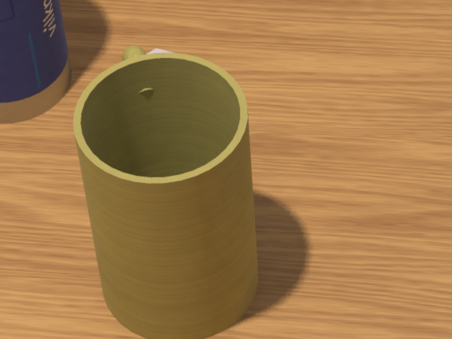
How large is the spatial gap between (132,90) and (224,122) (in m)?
0.041

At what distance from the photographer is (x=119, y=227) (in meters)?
0.711

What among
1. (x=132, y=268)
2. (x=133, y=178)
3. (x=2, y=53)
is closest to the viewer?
(x=133, y=178)

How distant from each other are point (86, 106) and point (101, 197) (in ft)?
0.125

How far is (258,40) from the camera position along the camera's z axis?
2.880 ft

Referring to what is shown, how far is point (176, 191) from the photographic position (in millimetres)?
685

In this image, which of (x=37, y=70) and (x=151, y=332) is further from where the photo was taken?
(x=37, y=70)

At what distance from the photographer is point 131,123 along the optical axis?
2.454ft

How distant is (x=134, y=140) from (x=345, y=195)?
0.111m

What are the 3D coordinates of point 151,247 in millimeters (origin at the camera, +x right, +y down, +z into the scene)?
(-30, 31, 713)

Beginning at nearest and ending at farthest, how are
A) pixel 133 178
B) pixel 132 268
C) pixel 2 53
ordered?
pixel 133 178 → pixel 132 268 → pixel 2 53

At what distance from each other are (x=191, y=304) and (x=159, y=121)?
0.259 feet

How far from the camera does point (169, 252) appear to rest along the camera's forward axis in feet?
2.343

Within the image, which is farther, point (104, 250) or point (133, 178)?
point (104, 250)

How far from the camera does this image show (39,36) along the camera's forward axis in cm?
81.9

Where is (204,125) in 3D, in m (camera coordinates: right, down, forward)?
(-0.009, -0.019, 0.750)

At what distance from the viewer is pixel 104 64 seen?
34.35 inches

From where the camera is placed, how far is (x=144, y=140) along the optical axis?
759 millimetres

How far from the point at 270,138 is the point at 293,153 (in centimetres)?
1.5

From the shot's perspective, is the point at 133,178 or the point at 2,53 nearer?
the point at 133,178

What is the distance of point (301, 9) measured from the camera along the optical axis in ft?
2.920

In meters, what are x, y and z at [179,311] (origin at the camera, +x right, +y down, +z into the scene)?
(-0.019, 0.060, 0.745)

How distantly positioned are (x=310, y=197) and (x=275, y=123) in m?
0.048
